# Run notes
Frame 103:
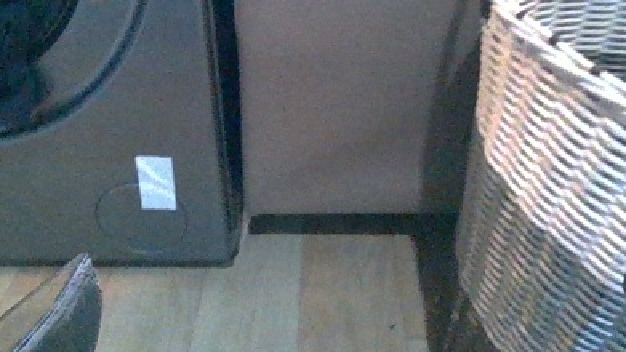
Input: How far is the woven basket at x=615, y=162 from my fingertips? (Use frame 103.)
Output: Approximately 31.0 centimeters
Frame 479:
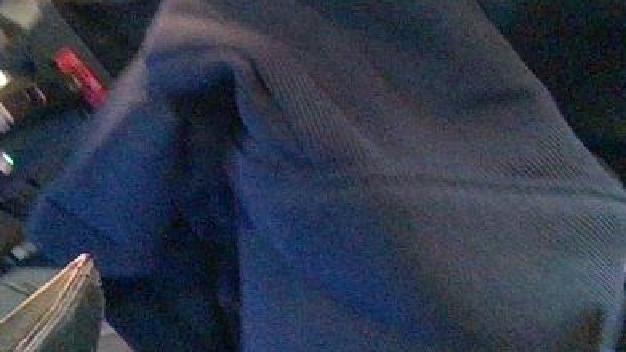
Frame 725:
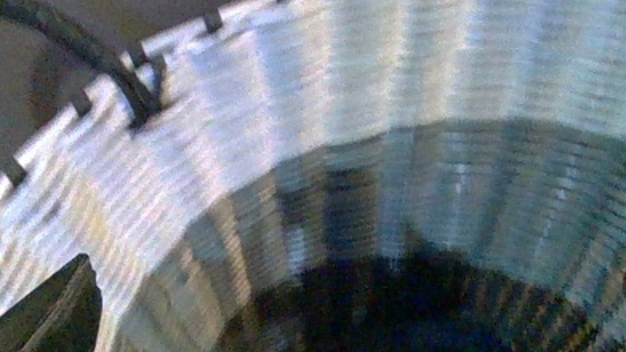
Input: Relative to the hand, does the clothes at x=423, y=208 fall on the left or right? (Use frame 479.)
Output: Right
